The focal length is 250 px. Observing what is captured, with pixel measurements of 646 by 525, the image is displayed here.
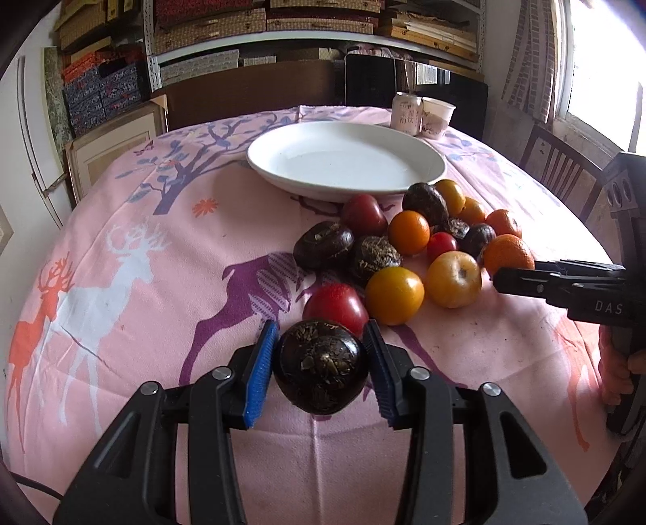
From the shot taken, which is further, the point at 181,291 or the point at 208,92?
the point at 208,92

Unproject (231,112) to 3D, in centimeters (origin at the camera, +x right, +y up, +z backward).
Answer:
(-41.7, 72.9, -96.2)

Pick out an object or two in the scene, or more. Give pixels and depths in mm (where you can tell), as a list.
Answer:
- wooden chair (561, 170)
- dark brown round fruit (321, 366): 89 mm
- white oval plate (347, 160): 324 mm

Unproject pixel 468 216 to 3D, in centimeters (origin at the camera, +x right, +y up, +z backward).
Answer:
(15.1, 5.0, -21.6)

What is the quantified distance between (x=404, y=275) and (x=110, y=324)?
0.753 ft

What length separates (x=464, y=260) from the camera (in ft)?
0.517

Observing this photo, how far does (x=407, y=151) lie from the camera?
33.6 centimetres

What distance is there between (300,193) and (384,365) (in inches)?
7.40

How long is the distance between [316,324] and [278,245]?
0.394 ft

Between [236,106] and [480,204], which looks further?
[236,106]

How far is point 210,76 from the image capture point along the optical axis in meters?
0.819

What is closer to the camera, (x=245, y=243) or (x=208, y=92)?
(x=245, y=243)

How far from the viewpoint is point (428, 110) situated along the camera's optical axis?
1.324 feet

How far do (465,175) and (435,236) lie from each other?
0.224 metres

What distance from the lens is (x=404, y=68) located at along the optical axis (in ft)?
2.951

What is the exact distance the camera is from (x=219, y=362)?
14.0cm

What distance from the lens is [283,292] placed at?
18.0 cm

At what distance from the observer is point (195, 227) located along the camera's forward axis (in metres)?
0.230
